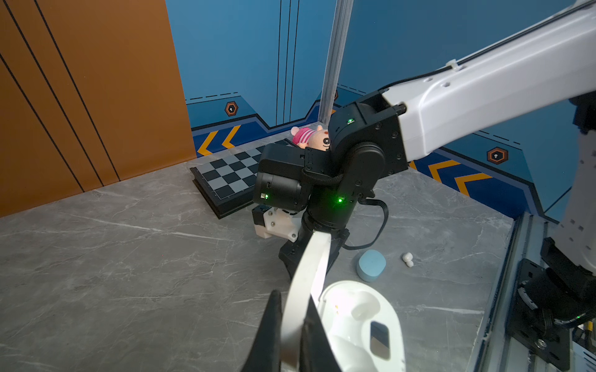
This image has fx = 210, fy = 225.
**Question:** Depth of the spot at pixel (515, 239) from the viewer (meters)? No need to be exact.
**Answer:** ~0.49 meters

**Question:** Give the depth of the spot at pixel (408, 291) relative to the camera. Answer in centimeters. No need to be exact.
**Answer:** ~37 centimeters

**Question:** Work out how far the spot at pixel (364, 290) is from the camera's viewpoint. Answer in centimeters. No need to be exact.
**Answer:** ~12 centimeters

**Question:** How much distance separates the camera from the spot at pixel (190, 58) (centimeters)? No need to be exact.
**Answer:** ~53 centimeters

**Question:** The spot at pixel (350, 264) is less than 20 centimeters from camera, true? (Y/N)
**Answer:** N

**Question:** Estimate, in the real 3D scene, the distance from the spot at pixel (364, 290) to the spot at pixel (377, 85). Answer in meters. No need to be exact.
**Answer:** ~0.81 meters

